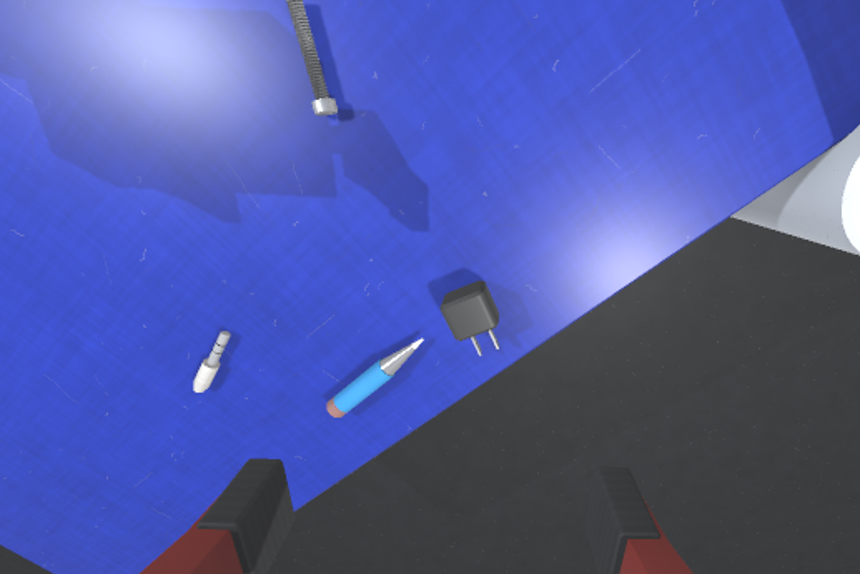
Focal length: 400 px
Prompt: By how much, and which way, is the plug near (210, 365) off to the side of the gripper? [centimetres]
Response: left: 19

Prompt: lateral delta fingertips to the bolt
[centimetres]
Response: left: 8

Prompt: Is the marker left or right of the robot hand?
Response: left

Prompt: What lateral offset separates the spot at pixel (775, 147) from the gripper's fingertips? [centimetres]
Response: right: 18

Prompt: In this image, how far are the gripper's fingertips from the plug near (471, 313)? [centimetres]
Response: 14

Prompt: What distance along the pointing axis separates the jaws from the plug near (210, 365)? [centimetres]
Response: 17

